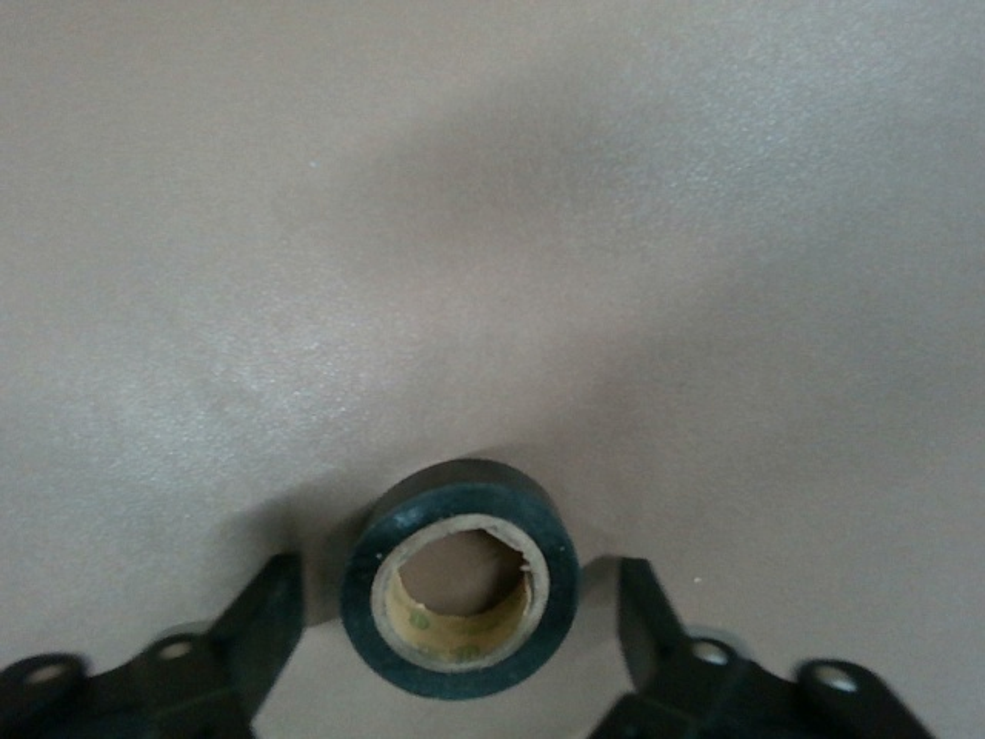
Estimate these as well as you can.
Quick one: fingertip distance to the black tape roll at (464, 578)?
about 2.0cm
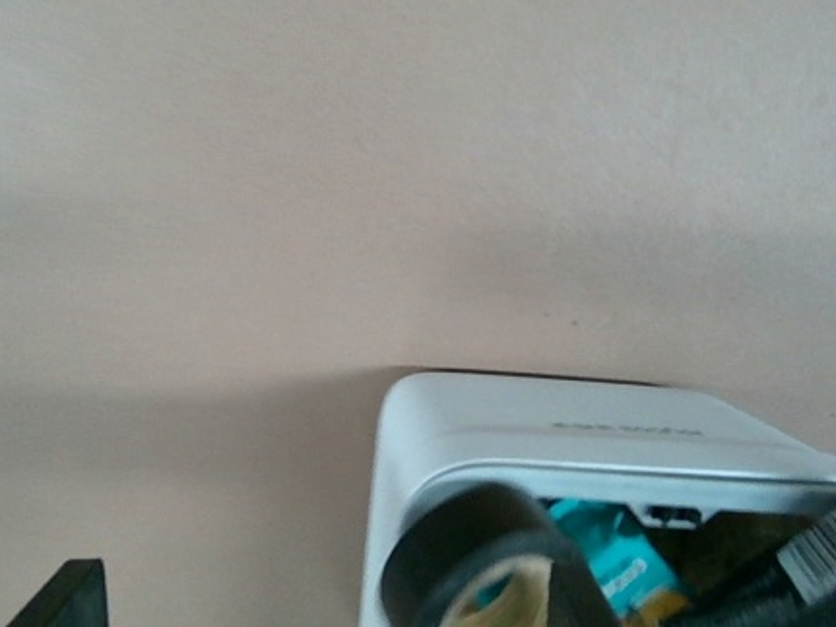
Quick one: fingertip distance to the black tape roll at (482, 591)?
about 3.9cm
